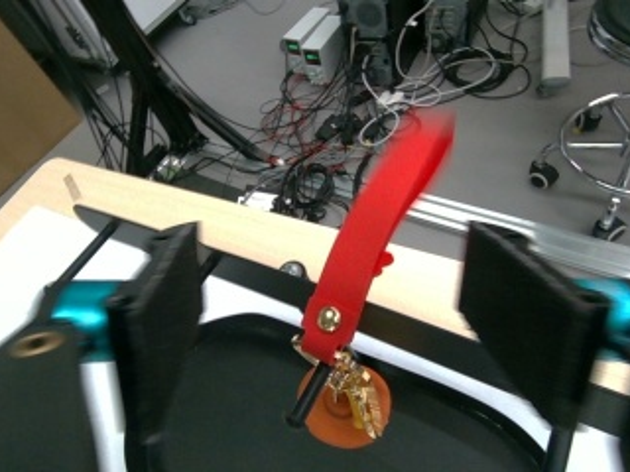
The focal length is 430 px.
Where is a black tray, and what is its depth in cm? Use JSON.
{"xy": [447, 435], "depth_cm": 27.2}
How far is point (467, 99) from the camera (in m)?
1.34
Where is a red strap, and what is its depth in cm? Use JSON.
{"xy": [416, 150], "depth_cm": 15.4}
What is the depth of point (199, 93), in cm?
178.7
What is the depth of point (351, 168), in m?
1.31
